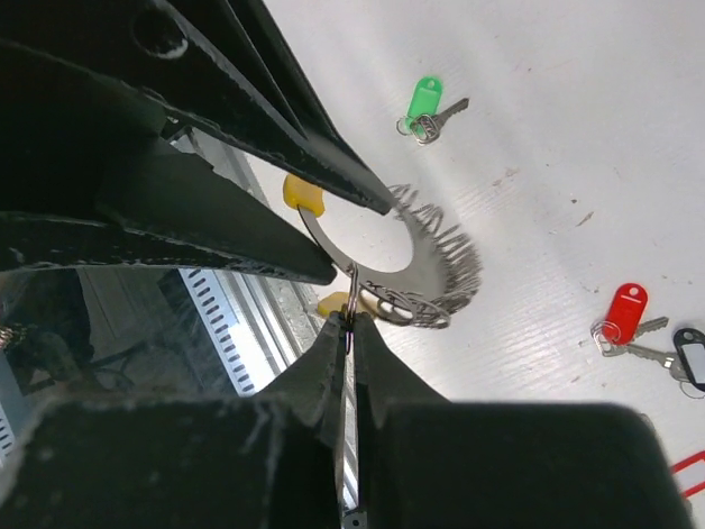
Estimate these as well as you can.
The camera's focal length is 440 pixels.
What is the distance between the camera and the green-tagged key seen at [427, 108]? about 369 mm
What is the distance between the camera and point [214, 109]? about 92 mm
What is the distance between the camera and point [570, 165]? about 340 mm
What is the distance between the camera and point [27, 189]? about 91 mm
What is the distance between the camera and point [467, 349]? about 371 mm
